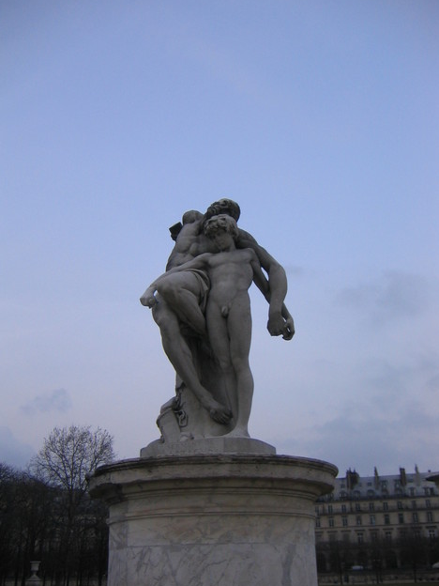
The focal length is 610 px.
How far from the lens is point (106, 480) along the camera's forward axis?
5368 millimetres

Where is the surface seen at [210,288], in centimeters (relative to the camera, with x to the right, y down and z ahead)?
(-10, -5, 663)

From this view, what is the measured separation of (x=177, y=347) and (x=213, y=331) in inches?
16.1

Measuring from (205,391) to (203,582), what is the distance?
194cm

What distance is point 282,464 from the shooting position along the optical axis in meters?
5.09

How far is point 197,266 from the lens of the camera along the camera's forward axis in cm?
682

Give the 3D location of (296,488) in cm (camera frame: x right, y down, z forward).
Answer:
(67, 169, 530)

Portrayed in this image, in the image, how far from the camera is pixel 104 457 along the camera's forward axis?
126 feet

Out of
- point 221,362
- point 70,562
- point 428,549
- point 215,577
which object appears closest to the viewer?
point 215,577

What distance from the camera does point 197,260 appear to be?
22.4 feet

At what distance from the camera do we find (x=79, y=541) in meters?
38.7

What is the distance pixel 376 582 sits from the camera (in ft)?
241

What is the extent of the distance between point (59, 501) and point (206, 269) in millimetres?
35887

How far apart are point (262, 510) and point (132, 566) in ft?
3.85

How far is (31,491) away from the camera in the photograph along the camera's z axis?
4196 centimetres

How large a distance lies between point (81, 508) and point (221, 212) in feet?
116

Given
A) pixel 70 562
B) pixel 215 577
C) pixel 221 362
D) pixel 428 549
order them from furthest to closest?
pixel 428 549 > pixel 70 562 > pixel 221 362 > pixel 215 577

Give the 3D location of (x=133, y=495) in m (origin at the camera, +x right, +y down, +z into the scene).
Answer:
(-0.74, 1.74, 5.27)

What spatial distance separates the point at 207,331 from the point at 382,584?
222 feet

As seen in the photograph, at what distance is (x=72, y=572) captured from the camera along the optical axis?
145ft

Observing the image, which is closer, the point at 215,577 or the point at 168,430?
the point at 215,577

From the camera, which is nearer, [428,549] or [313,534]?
[313,534]

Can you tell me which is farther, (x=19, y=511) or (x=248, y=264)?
(x=19, y=511)
